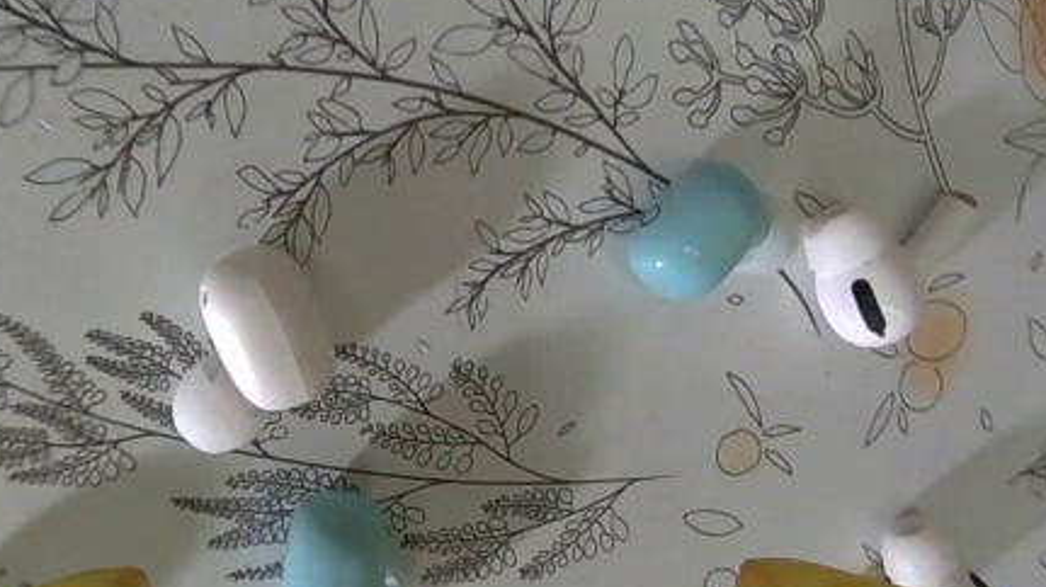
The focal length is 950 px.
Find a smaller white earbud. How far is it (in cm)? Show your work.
Pixel: (217, 418)
Opposite edges: (182, 379), (242, 445)
Span in the image = √((242 - 182)² + (445 - 379)²) = 89 px
Physical span ≈ 1.2 cm
Depth = focal length × physical span / span in the image = 950 × 1.2 / 89 = 12.8 cm
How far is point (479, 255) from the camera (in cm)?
13.8
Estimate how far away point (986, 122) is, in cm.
16.0
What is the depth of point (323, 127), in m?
0.129
